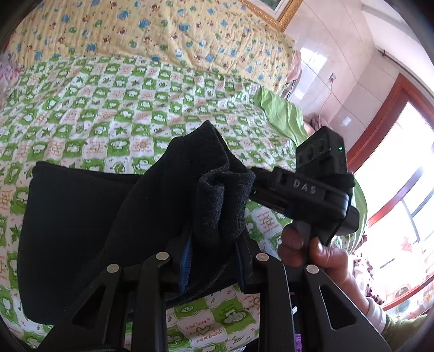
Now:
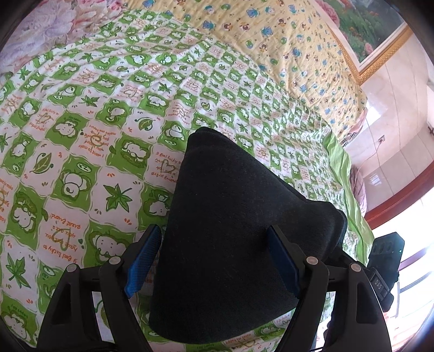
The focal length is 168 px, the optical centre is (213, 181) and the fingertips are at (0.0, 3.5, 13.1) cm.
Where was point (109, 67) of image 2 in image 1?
[10, 137]
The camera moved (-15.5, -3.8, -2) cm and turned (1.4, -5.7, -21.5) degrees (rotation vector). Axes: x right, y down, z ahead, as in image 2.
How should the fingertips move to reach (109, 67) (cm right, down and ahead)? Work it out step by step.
Same point in image 1: (10, 137)
Lens distortion: too large to triangulate
Depth ≈ 17.4 cm
Right of the camera ≈ -15.9 cm
Down from the camera ≈ -17.6 cm
From the fingertips = (right, down, depth) − fingertips = (-15.9, -17.6, 17.4) − (0.0, 3.5, 13.1) = (-15.9, -21.1, 4.3) cm
If I closed now, would that point be between the fingertips? no
